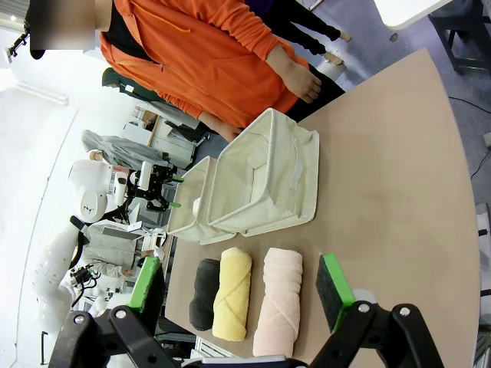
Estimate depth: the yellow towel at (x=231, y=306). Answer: Roughly 60.6 cm.
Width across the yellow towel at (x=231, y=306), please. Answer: Maybe 7.4 cm.
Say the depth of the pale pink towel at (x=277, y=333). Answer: That's 44.7 cm.
